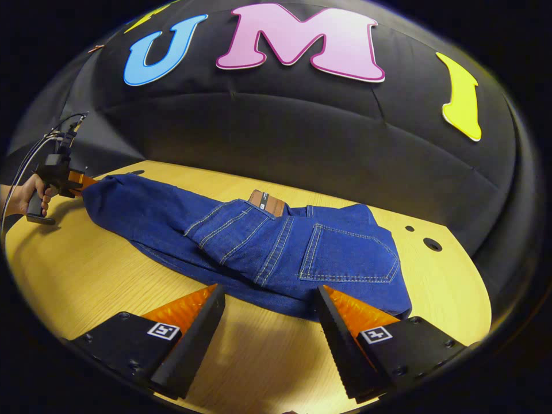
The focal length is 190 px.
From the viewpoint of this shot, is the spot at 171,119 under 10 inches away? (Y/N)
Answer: N.
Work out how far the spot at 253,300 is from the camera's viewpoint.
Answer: About 6.6 inches.
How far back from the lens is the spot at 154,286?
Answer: About 6.5 inches.
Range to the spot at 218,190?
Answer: About 15.9 inches.
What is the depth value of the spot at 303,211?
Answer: About 12.3 inches.
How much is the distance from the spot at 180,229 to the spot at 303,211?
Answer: About 7.9 inches.
